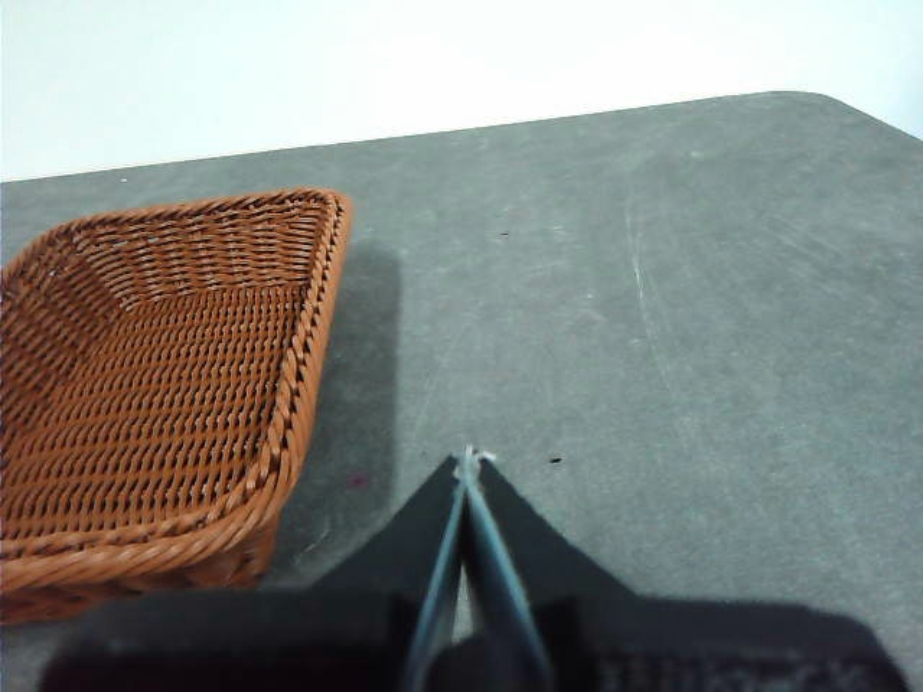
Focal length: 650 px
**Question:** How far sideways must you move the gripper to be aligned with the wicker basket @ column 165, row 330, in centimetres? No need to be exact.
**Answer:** Left: 18 centimetres.

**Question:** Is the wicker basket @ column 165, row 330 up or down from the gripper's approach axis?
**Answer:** Down.

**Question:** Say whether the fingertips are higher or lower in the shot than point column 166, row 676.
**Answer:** Higher.

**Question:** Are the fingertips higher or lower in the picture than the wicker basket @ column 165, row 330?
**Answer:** Lower.

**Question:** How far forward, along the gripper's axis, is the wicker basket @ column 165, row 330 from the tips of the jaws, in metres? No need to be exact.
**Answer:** 0.25 metres.

